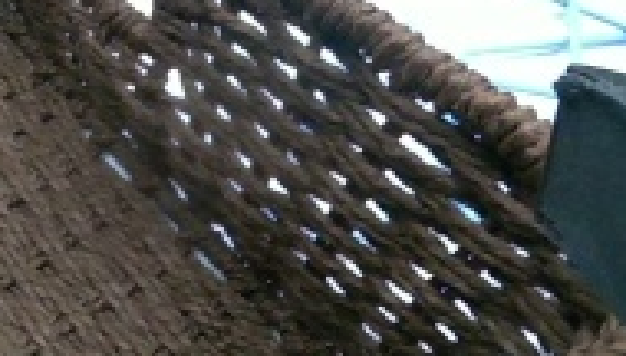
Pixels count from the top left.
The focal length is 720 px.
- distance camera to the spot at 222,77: 19.4 centimetres.
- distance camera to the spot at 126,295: 22.2 centimetres.
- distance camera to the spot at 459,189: 15.0 centimetres.
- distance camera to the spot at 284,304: 22.6 centimetres.
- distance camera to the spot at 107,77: 23.4 centimetres.
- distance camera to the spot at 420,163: 15.4 centimetres.
